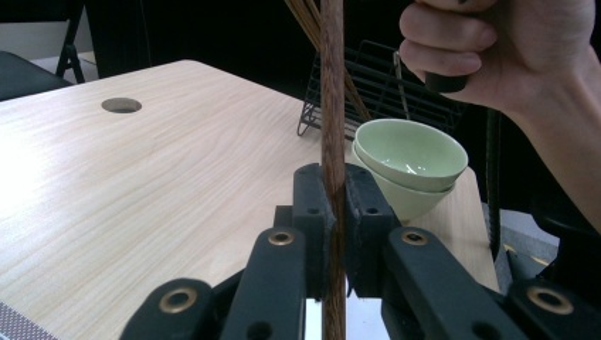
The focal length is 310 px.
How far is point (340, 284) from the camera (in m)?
0.090
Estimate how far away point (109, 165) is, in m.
0.325
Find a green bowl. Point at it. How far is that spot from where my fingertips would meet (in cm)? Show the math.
Where the fingertips would meet: pixel (327, 189), depth ≈ 11.4 cm
Green bowl: pixel (414, 155), depth ≈ 38.8 cm
Ahead = object depth - fingertip depth = 38.8 - 11.4 = 27.4 cm
Right of the fingertips ≈ 13.4 cm
Down from the fingertips ≈ -2.6 cm
Straight-line distance = √(ahead² + right² + down²) = √(27.4² + 13.4² + (-2.6)²) = 30.6 cm
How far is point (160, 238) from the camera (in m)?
0.265
